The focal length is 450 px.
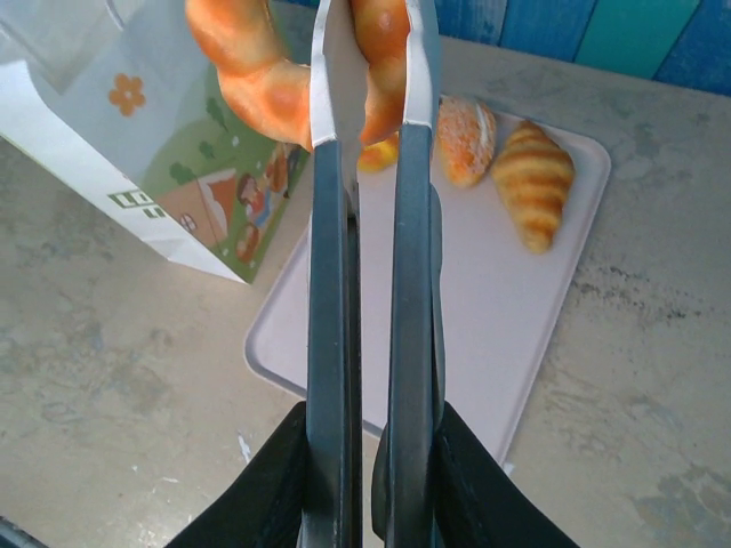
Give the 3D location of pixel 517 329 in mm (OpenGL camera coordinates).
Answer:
(147, -56, -432)

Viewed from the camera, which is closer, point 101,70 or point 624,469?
point 101,70

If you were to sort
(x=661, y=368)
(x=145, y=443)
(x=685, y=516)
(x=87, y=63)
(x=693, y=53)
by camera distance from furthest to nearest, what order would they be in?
(x=693, y=53), (x=145, y=443), (x=661, y=368), (x=685, y=516), (x=87, y=63)

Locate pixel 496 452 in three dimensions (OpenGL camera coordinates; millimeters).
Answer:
(116, -160, -394)

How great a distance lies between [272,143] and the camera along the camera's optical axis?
1.493 ft

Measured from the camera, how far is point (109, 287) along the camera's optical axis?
508 millimetres

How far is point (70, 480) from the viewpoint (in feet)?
1.426

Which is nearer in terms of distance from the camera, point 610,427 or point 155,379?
point 610,427

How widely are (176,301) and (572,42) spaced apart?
55.5 cm

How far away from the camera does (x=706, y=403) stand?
39.0 centimetres

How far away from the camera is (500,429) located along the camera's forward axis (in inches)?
15.79

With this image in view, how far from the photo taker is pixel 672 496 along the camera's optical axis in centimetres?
36.9

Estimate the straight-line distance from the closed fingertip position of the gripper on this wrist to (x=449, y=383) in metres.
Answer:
0.343

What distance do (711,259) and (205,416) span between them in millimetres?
522

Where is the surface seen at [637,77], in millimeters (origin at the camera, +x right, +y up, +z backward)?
(330, 236, -536)

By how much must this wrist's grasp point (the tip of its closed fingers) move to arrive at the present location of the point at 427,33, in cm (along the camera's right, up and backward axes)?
(1.4, 9.2, -1.6)

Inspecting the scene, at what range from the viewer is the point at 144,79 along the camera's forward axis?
0.292 meters

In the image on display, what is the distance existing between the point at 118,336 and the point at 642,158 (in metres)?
0.603

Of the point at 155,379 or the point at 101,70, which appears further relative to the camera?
the point at 155,379

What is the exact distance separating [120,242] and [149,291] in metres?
0.080

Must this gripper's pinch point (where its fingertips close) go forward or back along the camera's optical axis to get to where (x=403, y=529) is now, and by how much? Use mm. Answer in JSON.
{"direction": "back", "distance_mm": 22}

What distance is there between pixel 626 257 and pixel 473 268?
15.2 cm

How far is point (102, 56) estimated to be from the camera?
0.261 metres

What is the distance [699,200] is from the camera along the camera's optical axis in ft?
1.503

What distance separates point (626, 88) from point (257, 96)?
1.667 feet

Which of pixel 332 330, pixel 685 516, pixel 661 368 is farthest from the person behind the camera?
pixel 661 368

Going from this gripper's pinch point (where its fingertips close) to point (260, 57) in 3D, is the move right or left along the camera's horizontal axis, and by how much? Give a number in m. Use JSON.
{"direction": "left", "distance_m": 0.043}
